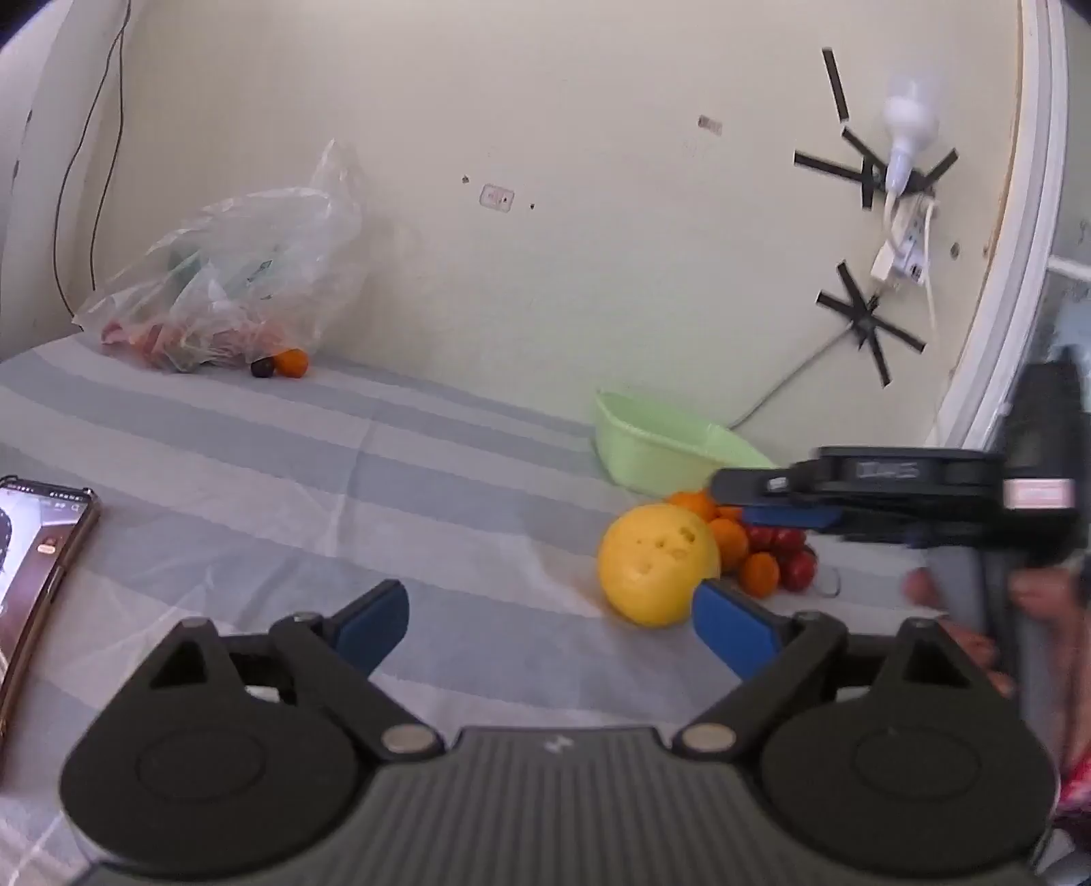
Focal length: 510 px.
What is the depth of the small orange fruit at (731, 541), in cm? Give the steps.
Actual size: about 3.3 cm
Endpoints: (724, 518), (739, 566)
Apparent size = sqrt((739 - 724)^2 + (566 - 518)^2) = 50 px
Depth = focal length * actual size / apparent size = 510 * 3.3 / 50 = 33.7 cm
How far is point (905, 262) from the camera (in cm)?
47.7
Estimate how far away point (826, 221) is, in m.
0.511
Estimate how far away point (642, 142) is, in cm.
45.5
